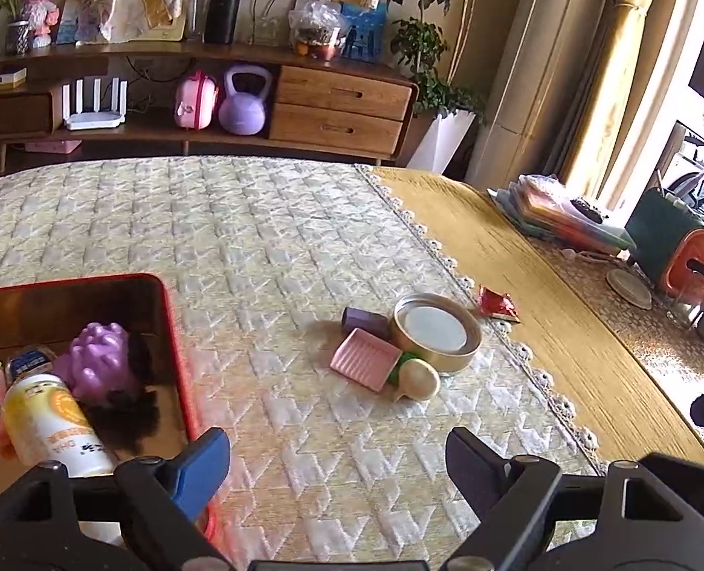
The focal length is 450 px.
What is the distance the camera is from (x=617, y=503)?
67 millimetres

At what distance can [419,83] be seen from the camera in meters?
1.67

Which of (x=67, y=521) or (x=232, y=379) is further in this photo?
(x=232, y=379)

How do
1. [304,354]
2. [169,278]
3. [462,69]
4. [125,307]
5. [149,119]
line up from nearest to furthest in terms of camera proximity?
[125,307] < [304,354] < [169,278] < [149,119] < [462,69]

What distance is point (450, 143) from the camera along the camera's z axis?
6.016 ft

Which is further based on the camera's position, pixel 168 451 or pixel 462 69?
pixel 462 69

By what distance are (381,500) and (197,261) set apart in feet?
0.87

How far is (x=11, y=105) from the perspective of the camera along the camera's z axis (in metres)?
1.22

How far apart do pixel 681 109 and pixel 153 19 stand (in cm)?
219.5

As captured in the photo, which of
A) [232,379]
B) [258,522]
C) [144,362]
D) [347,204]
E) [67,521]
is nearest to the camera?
[67,521]

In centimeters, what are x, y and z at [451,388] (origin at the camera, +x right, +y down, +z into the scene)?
(7.7, 7.8, 33.8)

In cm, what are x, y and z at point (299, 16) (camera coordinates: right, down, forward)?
(-18.8, -102.4, 149.0)

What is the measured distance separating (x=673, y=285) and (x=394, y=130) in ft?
4.33

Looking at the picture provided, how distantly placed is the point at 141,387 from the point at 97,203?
0.29 m

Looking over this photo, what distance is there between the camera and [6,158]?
1.42 m

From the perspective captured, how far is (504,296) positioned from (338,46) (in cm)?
152.7

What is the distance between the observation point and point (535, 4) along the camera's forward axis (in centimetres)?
146.4

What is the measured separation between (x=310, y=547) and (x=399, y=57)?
6.292 ft

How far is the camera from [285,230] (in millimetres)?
471

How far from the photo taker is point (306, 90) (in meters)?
1.53

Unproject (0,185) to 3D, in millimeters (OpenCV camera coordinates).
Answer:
(-419, -134, 416)

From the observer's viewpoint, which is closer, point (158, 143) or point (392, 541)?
point (392, 541)

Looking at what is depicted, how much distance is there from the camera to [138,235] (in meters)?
0.41
